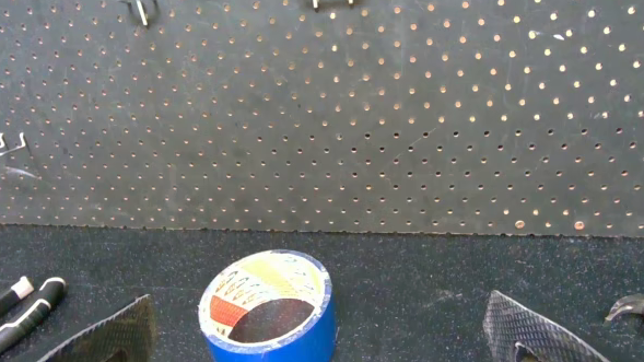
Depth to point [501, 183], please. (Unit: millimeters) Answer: Approx. 323 mm.
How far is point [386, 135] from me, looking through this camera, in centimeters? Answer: Approx. 32.1 cm.
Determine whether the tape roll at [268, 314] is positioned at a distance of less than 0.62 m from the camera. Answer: Yep.
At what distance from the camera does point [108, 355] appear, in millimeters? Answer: Approx. 75 mm.
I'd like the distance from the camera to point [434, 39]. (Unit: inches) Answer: Approx. 11.2 in.
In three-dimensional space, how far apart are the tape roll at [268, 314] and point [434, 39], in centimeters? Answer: Approx. 25.4 cm.
